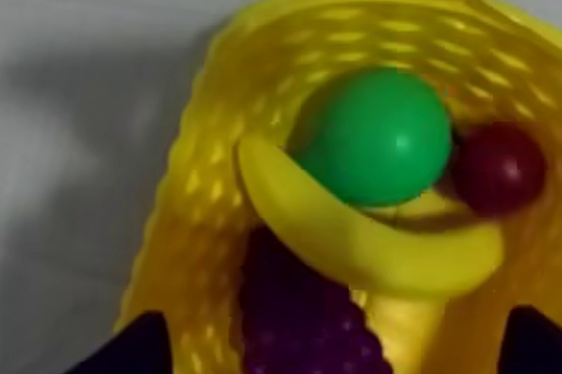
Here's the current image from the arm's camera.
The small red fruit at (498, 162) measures 5.0cm across.
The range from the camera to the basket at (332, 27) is 25.4cm.
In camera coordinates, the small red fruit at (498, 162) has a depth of 28.1cm.
